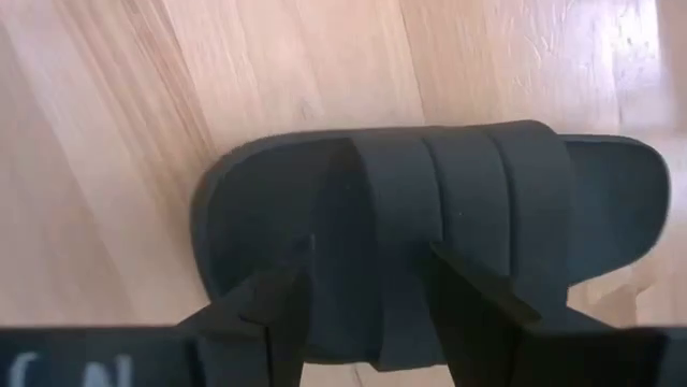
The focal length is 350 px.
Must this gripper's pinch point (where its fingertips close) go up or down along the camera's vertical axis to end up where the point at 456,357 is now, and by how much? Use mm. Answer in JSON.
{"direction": "down", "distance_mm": 23}

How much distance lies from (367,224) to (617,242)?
0.154 metres

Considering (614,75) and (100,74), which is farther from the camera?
(614,75)

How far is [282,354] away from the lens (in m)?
0.065

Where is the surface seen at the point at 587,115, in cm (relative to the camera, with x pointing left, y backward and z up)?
(-14.9, -21.1, 4.7)

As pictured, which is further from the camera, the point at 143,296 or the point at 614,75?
the point at 614,75

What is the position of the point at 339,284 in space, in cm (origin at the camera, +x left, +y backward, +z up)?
(0.1, -12.6, -3.3)

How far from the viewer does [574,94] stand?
8.07 inches

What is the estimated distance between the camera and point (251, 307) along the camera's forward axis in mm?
61

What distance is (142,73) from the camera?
12.6 cm

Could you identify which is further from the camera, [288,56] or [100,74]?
[288,56]

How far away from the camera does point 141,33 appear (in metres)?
0.125

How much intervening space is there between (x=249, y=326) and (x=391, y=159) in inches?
2.97

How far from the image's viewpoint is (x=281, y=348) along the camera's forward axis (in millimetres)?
64

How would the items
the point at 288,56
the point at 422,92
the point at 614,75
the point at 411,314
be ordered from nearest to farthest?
1. the point at 411,314
2. the point at 288,56
3. the point at 422,92
4. the point at 614,75

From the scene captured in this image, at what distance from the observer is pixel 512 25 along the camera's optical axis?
183 millimetres

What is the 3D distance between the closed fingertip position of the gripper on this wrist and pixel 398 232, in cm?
1.0

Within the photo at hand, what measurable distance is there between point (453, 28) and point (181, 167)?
14.0 centimetres

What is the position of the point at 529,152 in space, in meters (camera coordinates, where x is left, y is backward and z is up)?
(-0.066, -0.123, 0.014)

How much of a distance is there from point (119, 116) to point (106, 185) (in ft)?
0.083

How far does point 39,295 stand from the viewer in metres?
0.123

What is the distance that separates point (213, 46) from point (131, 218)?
72mm

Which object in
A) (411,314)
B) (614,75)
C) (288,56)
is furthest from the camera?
(614,75)

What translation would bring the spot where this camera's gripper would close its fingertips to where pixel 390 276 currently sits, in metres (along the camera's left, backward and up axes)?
(-0.005, -0.004, -0.009)

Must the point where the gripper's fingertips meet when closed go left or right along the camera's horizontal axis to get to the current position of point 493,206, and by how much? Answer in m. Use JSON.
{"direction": "right", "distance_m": 0.040}

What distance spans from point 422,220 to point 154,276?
0.341 feet

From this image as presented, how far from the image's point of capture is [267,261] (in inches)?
4.96
